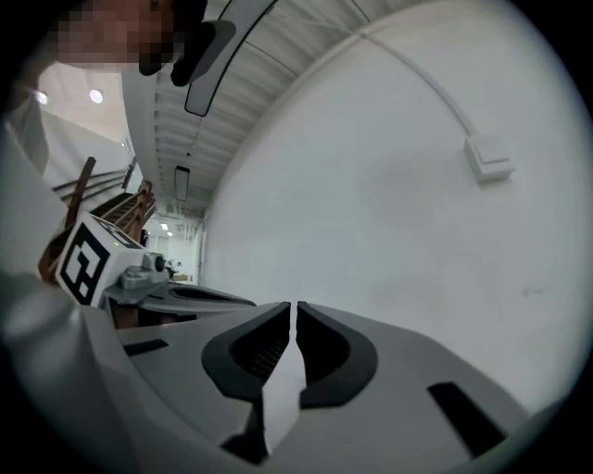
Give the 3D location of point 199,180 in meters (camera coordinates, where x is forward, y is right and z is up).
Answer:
(2.219, -1.819, 1.004)

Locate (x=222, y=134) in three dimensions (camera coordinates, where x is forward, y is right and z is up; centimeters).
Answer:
(132.3, -86.9, 117.2)

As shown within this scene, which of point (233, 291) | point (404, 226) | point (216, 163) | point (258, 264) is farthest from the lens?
point (216, 163)

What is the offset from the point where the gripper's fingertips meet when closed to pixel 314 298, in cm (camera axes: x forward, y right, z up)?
(31.9, 6.3, -15.3)

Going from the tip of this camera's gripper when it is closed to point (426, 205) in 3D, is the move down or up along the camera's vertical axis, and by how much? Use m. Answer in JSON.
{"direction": "up", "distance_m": 0.114}

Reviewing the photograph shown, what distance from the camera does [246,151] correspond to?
1235 mm

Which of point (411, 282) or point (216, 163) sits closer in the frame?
point (411, 282)

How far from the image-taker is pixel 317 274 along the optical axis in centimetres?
43.1

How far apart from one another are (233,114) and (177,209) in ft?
11.989

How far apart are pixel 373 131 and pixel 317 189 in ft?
0.841

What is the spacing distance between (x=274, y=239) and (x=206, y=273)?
2285 mm

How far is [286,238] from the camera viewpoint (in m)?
0.567

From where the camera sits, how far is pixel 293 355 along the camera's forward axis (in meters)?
0.454

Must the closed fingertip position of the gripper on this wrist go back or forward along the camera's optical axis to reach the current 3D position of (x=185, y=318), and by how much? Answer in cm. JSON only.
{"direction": "back", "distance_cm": 2.1}

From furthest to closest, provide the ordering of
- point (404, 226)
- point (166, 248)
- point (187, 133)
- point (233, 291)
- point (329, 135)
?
point (166, 248), point (187, 133), point (233, 291), point (329, 135), point (404, 226)

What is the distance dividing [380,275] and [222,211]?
173.4cm

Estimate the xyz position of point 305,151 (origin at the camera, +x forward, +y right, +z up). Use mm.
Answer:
(548, 35, 357)

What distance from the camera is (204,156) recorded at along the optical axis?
64.48 inches

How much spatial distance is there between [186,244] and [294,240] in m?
5.636

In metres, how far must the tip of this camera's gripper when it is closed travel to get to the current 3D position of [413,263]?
0.286

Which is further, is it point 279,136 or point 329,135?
point 279,136

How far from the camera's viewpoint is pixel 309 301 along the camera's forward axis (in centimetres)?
43.8

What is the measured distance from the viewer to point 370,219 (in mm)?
327

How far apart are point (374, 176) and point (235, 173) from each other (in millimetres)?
1475

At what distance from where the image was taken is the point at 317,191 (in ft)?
1.551

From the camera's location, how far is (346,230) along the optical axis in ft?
1.232
